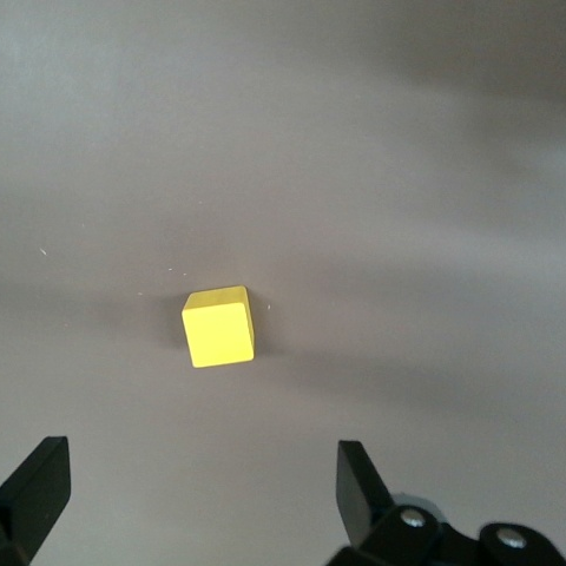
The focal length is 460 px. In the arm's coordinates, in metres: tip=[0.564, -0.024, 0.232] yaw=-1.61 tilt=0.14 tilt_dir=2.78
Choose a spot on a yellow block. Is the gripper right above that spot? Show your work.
Yellow block: pixel (217, 321)
Spot straight below the gripper: (231, 301)
Offset right in the picture: about -0.010 m
Offset up in the picture: about -0.013 m
Picture right, in the arm's axes = (cos(yaw), sin(yaw)) = (cos(-1.61), sin(-1.61)) = (-0.039, -0.999)
Picture up, in the arm's axes = (-sin(yaw), cos(yaw)) = (0.999, -0.039)
Move = offset right * picture right + offset up * picture up = -0.010 * (-0.039, -0.999) + (-0.013) * (0.999, -0.039) = (-0.013, 0.010) m
New position = tip + move = (0.564, -0.024) + (-0.013, 0.010) = (0.551, -0.014) m
Length of the move = sqrt((-0.013)^2 + 0.010^2) = 0.016 m
Lined up (within 0.02 m)? 0.016 < 0.02, so yes
